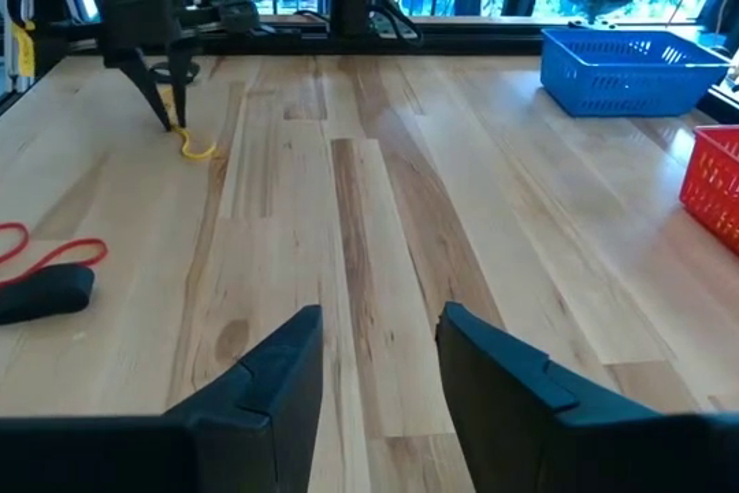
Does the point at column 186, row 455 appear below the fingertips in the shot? yes
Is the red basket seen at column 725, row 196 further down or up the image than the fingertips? up
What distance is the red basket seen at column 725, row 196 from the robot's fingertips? about 32.2 cm
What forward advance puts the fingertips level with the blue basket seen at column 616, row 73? about 35.7 cm
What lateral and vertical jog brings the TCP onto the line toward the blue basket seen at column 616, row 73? 24.8 cm to the right, 6.3 cm up
